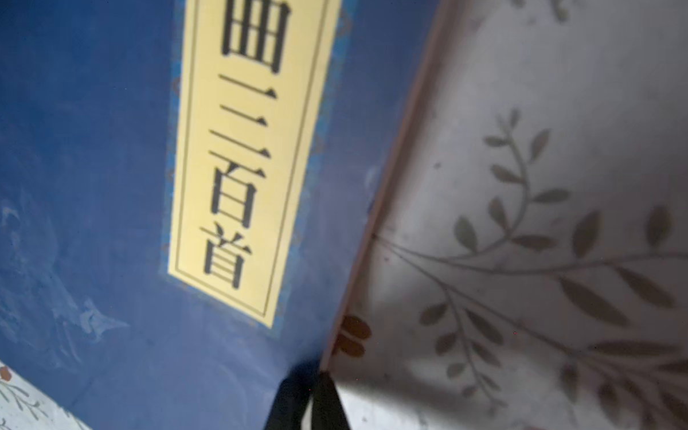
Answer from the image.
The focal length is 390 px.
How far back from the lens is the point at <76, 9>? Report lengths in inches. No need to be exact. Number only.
3
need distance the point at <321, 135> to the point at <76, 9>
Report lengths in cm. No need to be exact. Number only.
5
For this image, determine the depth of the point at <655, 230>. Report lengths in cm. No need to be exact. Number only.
7
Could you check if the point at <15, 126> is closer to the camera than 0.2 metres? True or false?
True
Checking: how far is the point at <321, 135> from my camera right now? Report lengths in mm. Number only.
64
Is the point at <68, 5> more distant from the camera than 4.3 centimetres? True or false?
True
